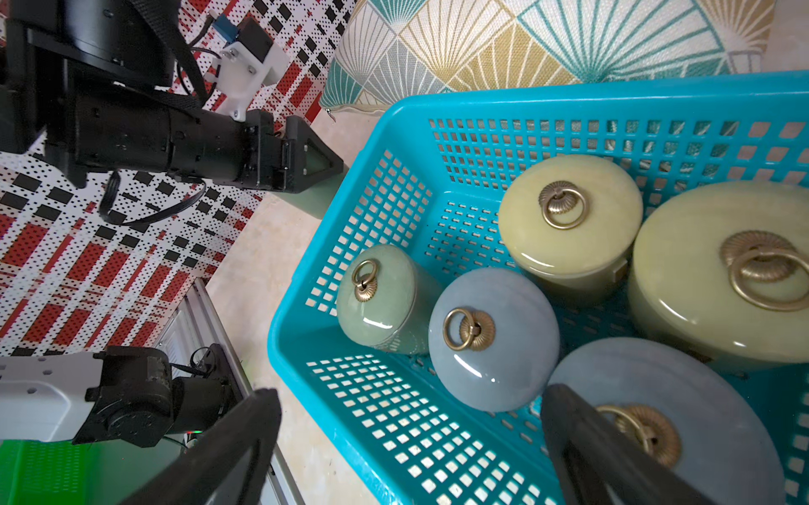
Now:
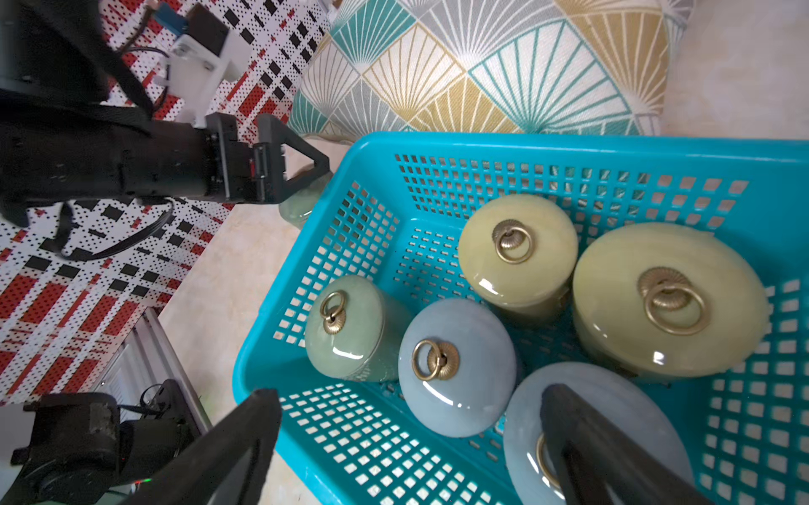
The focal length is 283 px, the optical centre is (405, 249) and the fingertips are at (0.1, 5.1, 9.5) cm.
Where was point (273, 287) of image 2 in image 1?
[305, 255]
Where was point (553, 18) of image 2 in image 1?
out of view
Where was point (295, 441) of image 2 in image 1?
[325, 403]
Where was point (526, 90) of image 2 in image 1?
[588, 31]
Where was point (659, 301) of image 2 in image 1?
[750, 271]
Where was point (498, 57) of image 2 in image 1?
out of view
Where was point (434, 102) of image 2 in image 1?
[476, 57]
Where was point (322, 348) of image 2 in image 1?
[353, 316]
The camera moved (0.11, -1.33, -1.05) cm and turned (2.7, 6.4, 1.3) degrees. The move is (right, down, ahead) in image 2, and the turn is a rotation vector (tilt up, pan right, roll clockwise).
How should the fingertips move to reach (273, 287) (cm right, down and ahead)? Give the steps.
Same point in image 1: (305, 255)
Lens distortion: small, but non-square pixels can throw off triangulation
Depth ≈ 26.4 cm
Right of the camera ≈ -12.3 cm
Down from the camera ≈ 3.3 cm
From the fingertips = (right, down, depth) - fingertips = (-12.3, 3.3, 26.4) - (0.1, 5.1, 9.5) = (-12.4, -1.8, 16.9) cm
If I closed now, would that point be between the fingertips? no
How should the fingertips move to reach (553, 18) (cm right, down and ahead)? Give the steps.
Same point in image 1: out of view, so can't triangulate
Depth ≈ 19.6 cm
Right of the camera ≈ 10.3 cm
Down from the camera ≈ -14.9 cm
From the fingertips = (right, down, depth) - fingertips = (10.3, -14.9, 19.6) - (0.1, 5.1, 9.5) = (10.2, -20.0, 10.1) cm
If I closed now, would that point be between the fingertips? no
